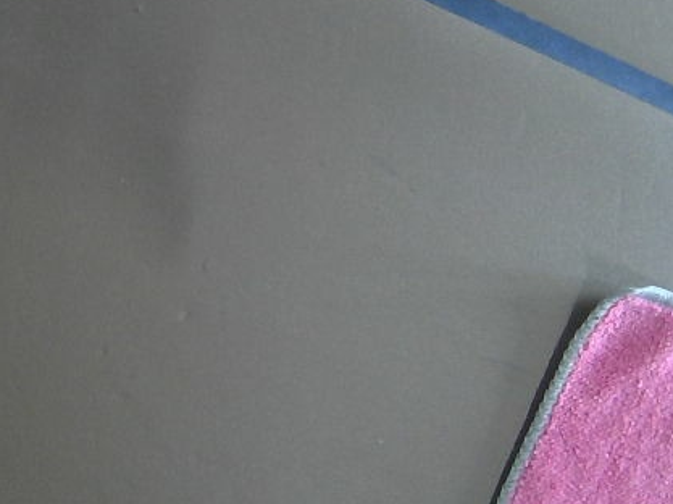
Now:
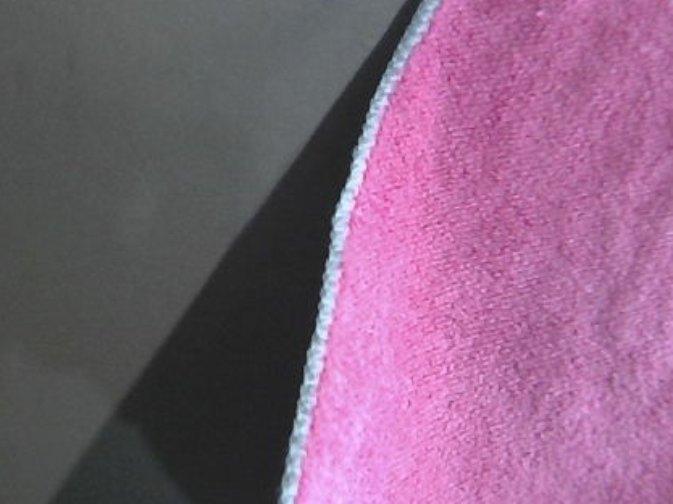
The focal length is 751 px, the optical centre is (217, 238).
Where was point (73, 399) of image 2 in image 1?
out of view
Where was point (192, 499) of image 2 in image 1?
out of view
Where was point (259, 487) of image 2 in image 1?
out of view
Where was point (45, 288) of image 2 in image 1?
out of view
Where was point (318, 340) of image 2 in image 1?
out of view
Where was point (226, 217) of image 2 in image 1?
out of view
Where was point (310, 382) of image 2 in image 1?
out of view
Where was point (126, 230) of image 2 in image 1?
out of view
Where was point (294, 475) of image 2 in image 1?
out of view
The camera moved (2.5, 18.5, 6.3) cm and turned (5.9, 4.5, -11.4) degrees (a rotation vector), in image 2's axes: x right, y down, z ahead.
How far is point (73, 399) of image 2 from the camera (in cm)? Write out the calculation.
Same point in image 1: out of view, so can't triangulate
Depth ≈ 20.9 cm
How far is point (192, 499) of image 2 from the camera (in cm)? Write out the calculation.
Same point in image 1: out of view, so can't triangulate
Depth ≈ 21.7 cm
